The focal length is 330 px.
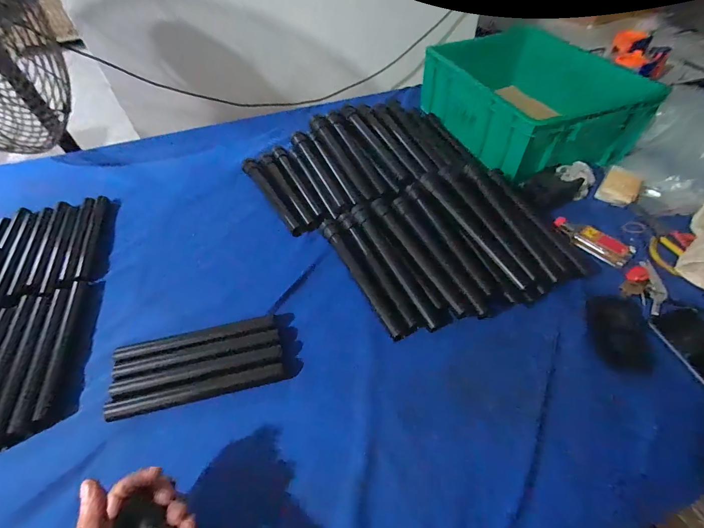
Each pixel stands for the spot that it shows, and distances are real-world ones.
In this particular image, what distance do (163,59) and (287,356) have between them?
3.848 ft

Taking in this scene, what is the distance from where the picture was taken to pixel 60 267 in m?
0.581

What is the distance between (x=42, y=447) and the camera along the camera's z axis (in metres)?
0.406

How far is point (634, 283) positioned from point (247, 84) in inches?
54.31

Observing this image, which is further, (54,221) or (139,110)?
(139,110)

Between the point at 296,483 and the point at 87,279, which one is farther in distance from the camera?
the point at 87,279

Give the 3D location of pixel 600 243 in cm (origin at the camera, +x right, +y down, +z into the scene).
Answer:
(41.8, -3.4, 55.8)

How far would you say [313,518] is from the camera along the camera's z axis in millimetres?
352

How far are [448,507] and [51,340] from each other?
0.589 metres

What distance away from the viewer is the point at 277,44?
126.7 centimetres

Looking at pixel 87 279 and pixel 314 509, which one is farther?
pixel 87 279

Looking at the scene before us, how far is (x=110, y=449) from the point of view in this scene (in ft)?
1.351

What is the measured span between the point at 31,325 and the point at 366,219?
54.9 centimetres

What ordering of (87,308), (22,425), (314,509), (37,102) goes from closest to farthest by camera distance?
(314,509), (22,425), (87,308), (37,102)

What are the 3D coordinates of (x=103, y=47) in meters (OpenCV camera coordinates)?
(-0.746, -0.649, 0.993)

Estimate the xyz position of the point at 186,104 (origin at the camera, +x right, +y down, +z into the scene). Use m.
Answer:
(-0.602, -0.583, 1.208)

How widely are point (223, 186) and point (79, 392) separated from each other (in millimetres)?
443

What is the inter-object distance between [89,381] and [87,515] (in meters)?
0.240

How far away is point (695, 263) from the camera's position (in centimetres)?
51.3

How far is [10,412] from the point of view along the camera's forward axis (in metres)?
0.428

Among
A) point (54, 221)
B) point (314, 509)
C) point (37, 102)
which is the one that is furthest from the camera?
point (37, 102)

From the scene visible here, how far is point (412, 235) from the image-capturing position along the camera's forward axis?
1.861 feet

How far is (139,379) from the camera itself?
0.439 meters
